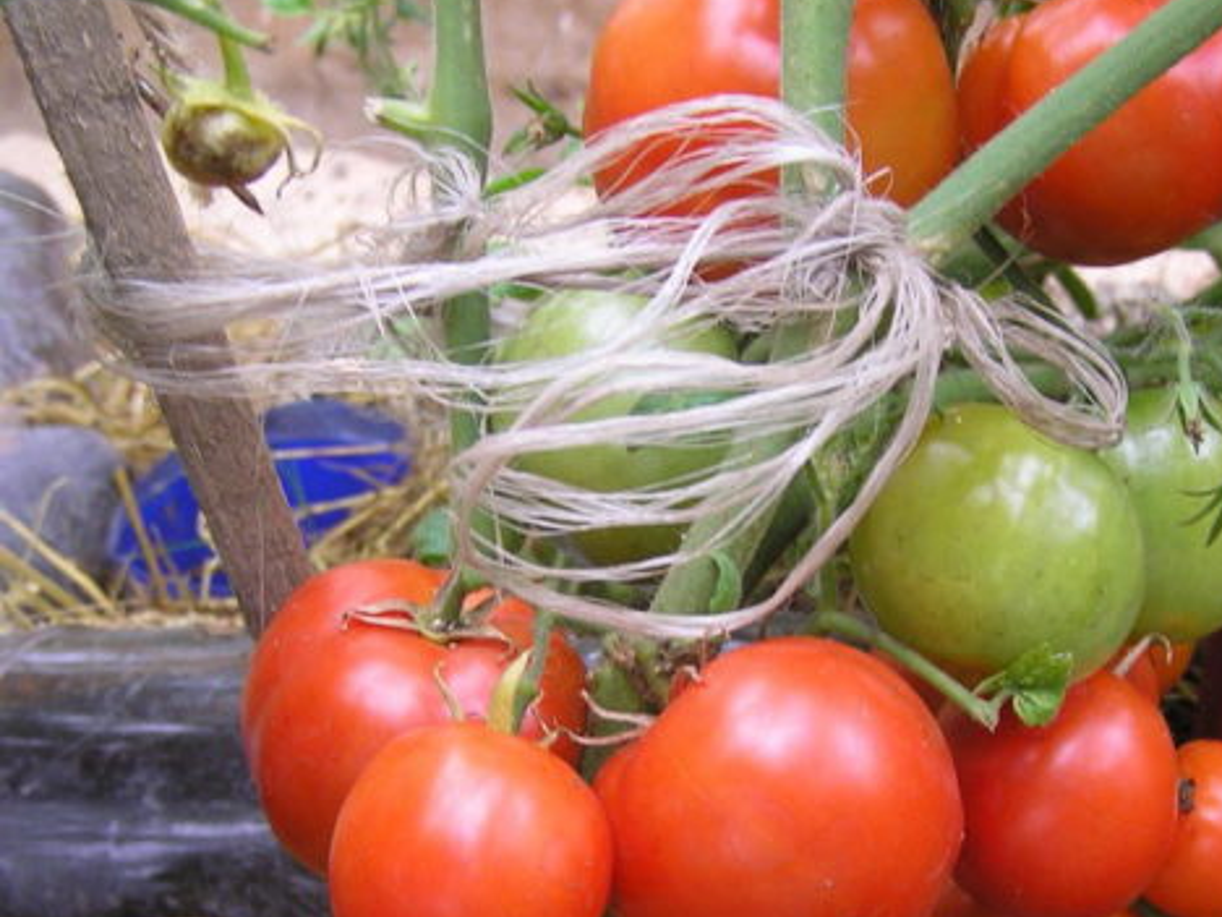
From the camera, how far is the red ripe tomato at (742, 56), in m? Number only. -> 0.522
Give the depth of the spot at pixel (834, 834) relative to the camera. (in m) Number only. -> 0.459
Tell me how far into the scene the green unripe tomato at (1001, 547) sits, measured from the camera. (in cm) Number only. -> 49.7
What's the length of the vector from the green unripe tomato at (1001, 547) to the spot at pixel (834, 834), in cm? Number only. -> 7.5
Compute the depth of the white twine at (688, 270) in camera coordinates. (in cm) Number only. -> 47.8
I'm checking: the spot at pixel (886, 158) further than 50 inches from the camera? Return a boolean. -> False
